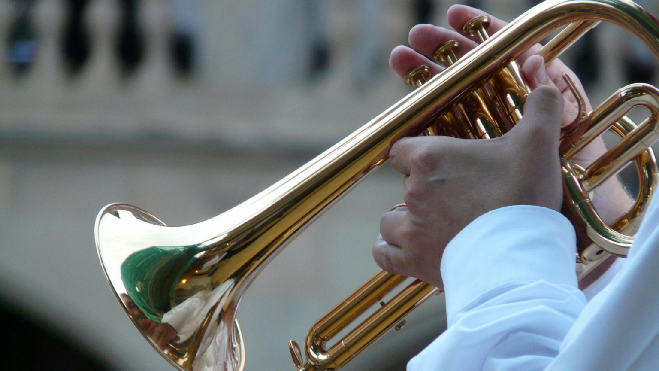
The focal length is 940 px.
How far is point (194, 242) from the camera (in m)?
0.645
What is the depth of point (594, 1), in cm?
64.1
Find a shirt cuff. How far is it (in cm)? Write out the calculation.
Location: (507, 254)
Opposite edges: (441, 276), (573, 230)
Size in the image = sqrt((573 - 441)^2 + (276 - 230)^2) = 140 px
Physical size: about 7.6 cm
Distance from the camera = focal length * physical size / size in the image = 940 * 7.6 / 140 = 51.0 cm
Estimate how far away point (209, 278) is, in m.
0.640
